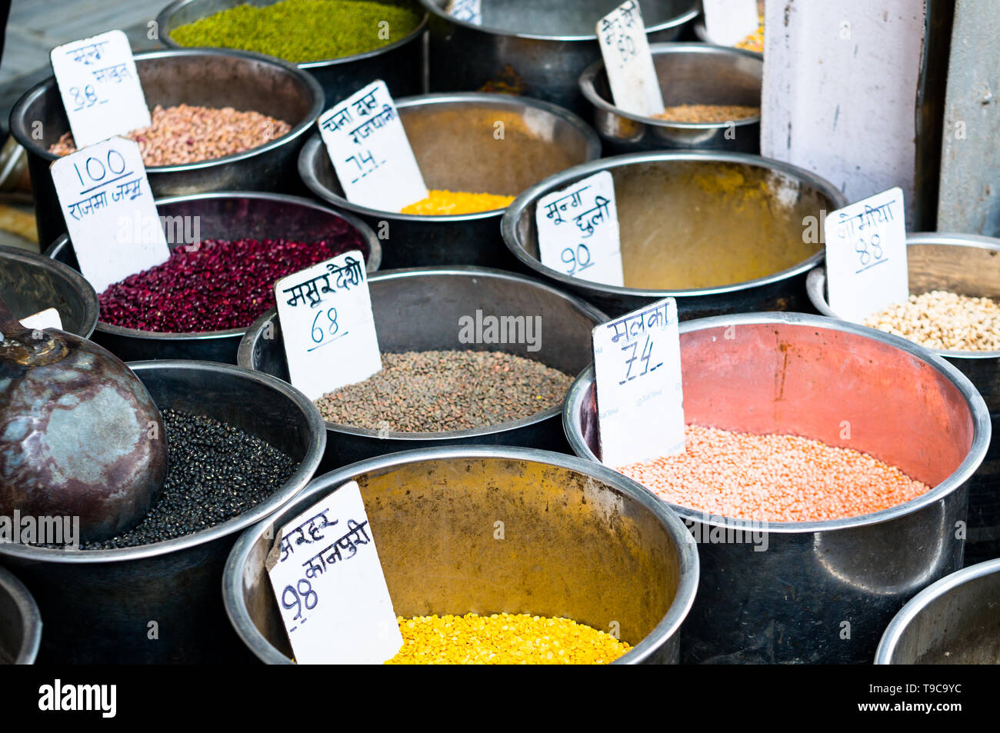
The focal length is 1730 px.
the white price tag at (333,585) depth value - 1.34 m
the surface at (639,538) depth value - 1.35 m
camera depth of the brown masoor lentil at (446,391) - 1.69 m
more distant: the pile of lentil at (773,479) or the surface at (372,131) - The surface at (372,131)
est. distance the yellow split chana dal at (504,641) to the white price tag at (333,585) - 0.17 m
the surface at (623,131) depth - 1.99 m
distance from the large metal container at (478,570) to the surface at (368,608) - 0.12 m
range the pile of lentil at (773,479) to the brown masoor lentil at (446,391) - 0.33 m
